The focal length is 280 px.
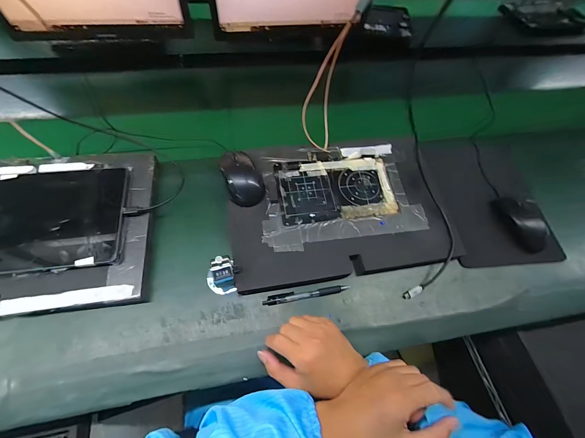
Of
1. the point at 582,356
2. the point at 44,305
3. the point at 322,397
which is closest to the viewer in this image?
the point at 322,397

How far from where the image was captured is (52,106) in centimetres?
76.6

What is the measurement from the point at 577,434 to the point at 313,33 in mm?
1155

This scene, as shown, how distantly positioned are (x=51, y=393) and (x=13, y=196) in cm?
29.9

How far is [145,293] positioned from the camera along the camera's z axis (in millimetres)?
410

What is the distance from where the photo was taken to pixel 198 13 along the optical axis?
27.21 inches

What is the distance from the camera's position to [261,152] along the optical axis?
1.718 ft

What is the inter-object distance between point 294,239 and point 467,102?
368 millimetres

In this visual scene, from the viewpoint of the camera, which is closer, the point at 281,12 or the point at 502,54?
the point at 281,12

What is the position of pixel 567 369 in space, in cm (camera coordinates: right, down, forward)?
(61.0, 33.3, 61.7)

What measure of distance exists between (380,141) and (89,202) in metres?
0.54

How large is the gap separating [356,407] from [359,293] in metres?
0.17

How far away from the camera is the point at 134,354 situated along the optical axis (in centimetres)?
39.0

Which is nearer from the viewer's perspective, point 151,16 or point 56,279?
point 56,279

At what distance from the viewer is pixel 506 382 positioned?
52.2 centimetres

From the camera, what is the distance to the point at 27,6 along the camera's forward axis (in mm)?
536

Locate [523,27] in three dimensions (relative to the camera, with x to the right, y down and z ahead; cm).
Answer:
(65.5, -54.4, 79.0)

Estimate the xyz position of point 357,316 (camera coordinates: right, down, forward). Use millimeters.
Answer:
(102, 153, 436)

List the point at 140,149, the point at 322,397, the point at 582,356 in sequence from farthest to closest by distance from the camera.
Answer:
the point at 582,356, the point at 140,149, the point at 322,397

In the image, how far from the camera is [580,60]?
38.43 inches

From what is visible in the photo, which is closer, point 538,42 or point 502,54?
point 538,42

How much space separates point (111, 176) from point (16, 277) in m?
0.19

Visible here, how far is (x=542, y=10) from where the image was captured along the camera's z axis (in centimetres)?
82.5
